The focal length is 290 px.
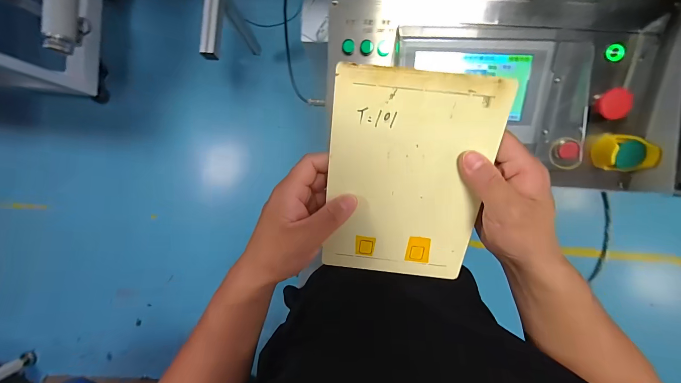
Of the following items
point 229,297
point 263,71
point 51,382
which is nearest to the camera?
point 229,297

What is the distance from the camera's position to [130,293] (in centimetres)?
175.9

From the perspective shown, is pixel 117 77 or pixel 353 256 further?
pixel 117 77

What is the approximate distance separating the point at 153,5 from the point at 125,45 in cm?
24.1

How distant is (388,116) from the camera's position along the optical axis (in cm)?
23.7

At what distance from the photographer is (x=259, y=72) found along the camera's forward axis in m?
1.358

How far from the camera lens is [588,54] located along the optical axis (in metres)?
0.382

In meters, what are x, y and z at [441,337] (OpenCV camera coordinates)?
(0.129, 0.186, 0.373)

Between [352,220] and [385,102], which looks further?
[352,220]

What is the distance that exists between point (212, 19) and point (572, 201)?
1.741 meters

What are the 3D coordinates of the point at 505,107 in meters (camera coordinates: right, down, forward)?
(0.129, -0.066, 0.227)

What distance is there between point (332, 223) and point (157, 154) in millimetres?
1968

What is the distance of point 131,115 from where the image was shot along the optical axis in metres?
1.621

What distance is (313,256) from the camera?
25.3 centimetres

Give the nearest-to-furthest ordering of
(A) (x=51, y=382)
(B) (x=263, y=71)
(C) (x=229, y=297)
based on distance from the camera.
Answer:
(C) (x=229, y=297), (B) (x=263, y=71), (A) (x=51, y=382)

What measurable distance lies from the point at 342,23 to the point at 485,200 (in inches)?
12.32

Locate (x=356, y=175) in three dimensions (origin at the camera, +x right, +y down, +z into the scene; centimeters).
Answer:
(1.4, -1.4, 25.8)

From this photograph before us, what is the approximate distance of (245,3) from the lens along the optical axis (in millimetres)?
1171

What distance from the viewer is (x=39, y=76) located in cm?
120.3

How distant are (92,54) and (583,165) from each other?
1866mm

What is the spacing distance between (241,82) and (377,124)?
1359mm

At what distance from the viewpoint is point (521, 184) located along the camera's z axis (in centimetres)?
23.2
